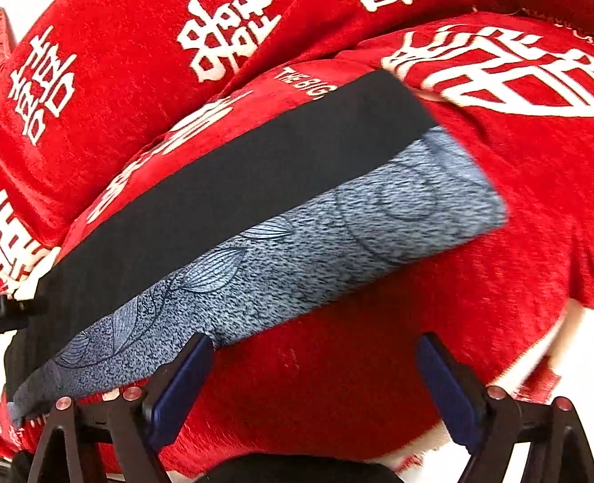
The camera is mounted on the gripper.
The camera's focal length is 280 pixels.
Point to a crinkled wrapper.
No crinkled wrapper visible.

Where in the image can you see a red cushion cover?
<521, 188>

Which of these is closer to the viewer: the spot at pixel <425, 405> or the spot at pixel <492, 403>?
spot at pixel <492, 403>

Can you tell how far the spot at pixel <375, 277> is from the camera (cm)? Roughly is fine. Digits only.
12

